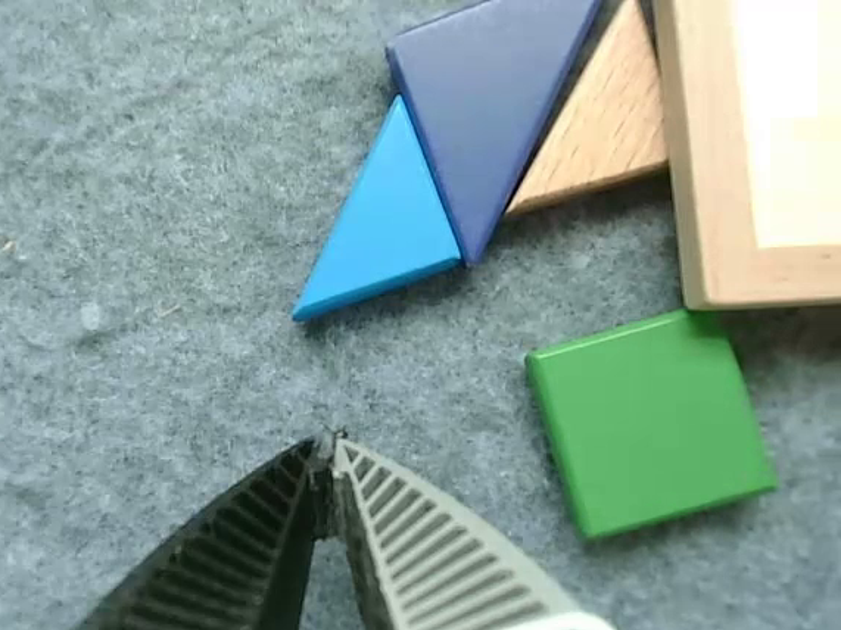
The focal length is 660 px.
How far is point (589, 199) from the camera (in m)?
0.131
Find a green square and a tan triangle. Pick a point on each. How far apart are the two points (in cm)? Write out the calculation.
Green square: pixel (656, 440), depth ≈ 11.8 cm
Tan triangle: pixel (603, 143), depth ≈ 12.3 cm
Difference across the image ≈ 5.5 cm
Depth difference = 12.3 − 11.8 = 0.5 cm
Straight-line distance = √(difference across the image² + depth difference²) = √(5.5² + 0.5²) = 5.5 cm
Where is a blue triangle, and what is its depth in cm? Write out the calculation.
Position in the image: (391, 239)
Opposite edges: (343, 206), (458, 262)
Apparent size = √((458 − 343)² + (262 − 206)²) = 128 px
Real size ≈ 2.4 cm
Distance from the camera = focal length × real size ÷ apparent size = 660 × 2.4 ÷ 128 = 12.4 cm
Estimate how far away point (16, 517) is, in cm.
14.0
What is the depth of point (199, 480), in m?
0.136
